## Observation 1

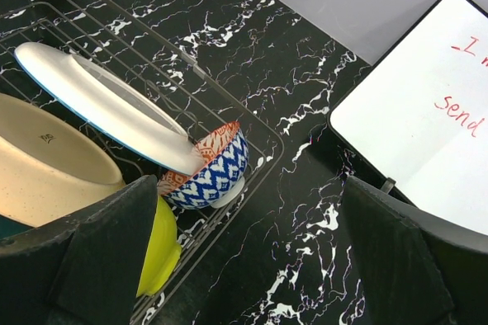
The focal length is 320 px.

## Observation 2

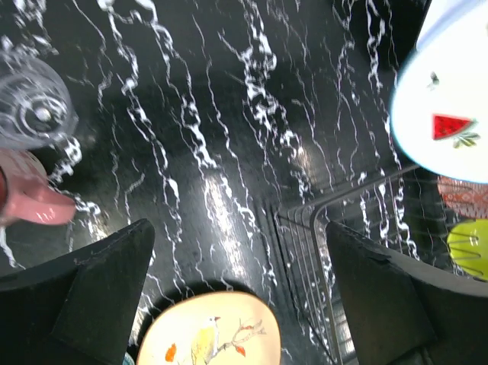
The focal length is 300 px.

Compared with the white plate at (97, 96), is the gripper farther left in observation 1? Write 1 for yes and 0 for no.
0
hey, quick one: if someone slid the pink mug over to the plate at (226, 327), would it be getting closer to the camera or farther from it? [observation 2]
Farther
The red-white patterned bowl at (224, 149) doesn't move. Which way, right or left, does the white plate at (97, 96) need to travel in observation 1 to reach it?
Right
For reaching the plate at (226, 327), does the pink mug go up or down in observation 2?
Down
